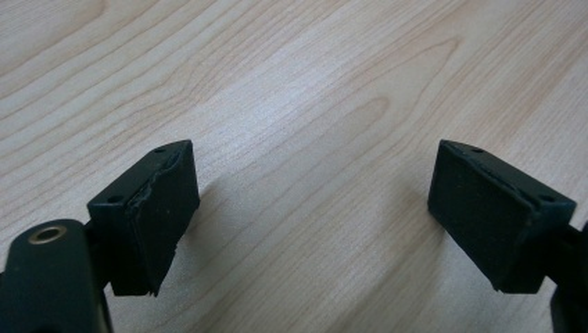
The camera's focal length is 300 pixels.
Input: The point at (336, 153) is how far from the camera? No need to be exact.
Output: 11 centimeters.
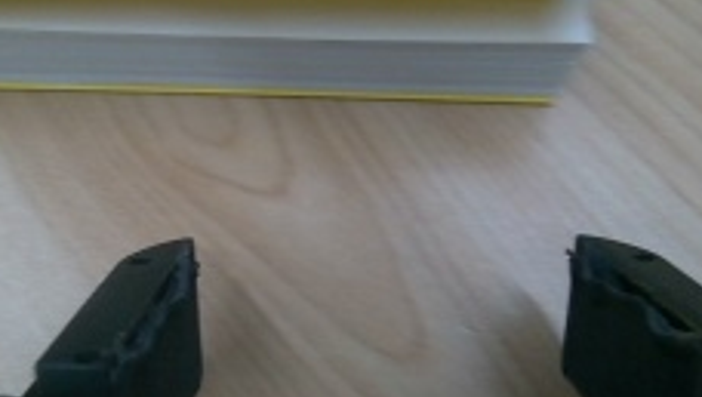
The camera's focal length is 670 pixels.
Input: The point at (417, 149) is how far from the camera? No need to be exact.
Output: 12 centimeters.
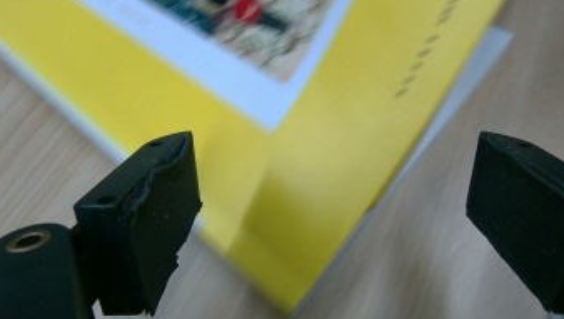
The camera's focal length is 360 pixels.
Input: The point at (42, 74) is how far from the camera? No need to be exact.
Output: 16 centimeters.
